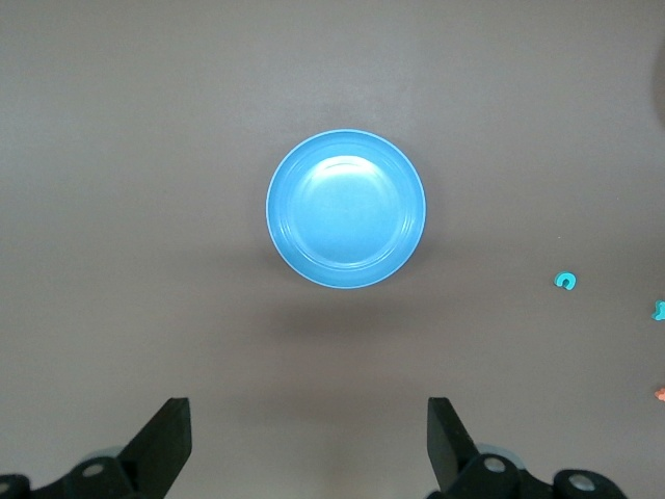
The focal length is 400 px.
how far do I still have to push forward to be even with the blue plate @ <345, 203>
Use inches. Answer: Close to 14.3 inches.
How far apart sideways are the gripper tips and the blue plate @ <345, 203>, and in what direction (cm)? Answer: Estimate: 2.2 centimetres right.
